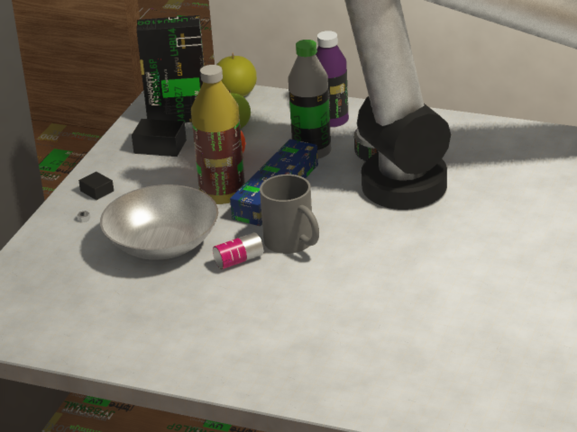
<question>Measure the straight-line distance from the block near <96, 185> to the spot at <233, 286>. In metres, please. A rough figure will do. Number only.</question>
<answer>0.3</answer>
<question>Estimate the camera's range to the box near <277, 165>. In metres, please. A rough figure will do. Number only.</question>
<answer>2.3</answer>
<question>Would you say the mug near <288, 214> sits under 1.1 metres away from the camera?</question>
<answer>nope</answer>
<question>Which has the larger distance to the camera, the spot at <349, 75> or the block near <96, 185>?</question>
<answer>spot at <349, 75></answer>
